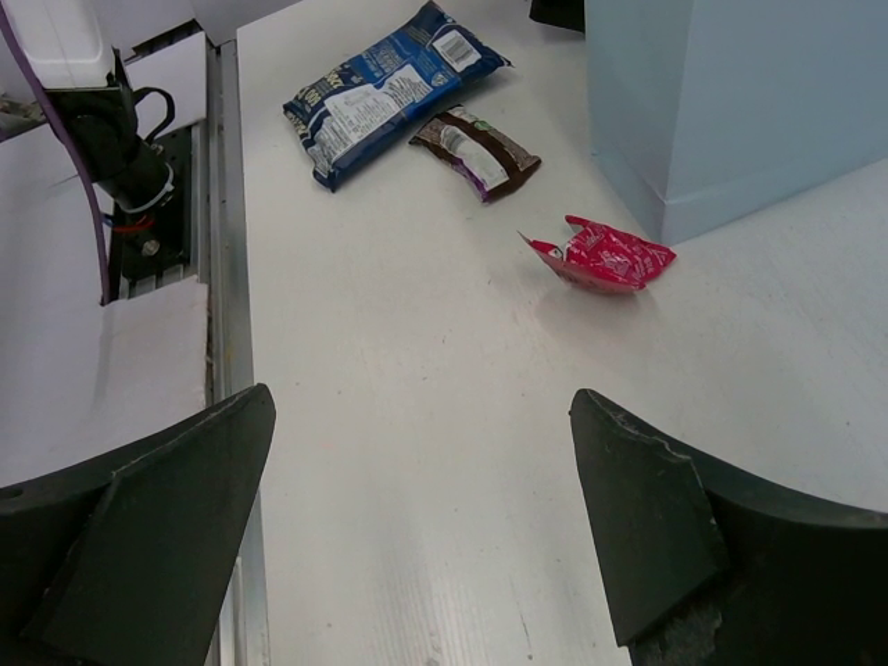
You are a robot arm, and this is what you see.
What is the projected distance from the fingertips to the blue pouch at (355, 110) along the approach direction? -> About 39.7 cm.
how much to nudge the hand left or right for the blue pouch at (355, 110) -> That's 7.8 cm left.
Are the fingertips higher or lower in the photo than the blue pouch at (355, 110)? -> The fingertips are lower in the photo.
